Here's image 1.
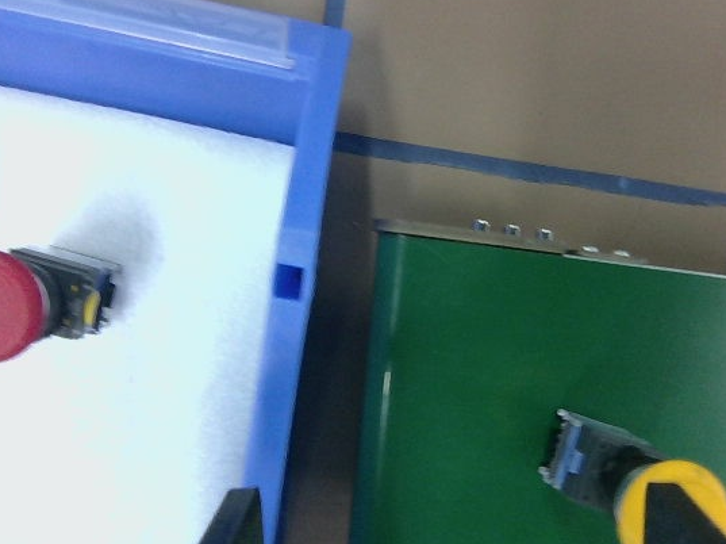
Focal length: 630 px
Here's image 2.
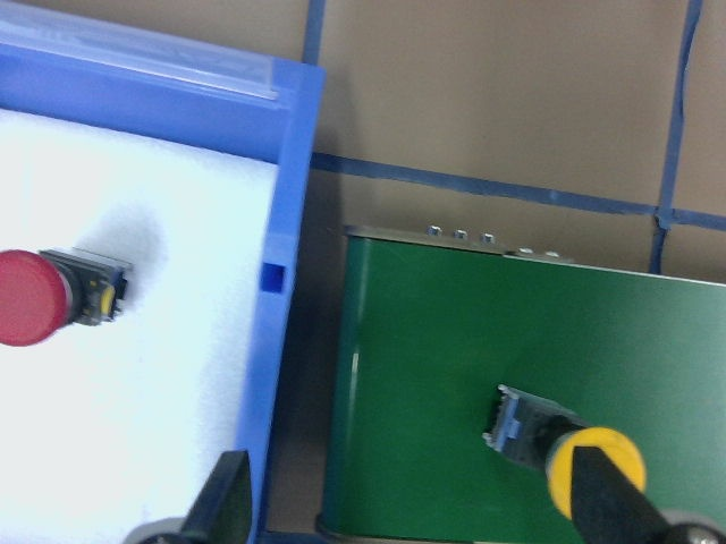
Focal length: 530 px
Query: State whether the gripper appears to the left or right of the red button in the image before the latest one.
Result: right
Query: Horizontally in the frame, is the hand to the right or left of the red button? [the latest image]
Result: right
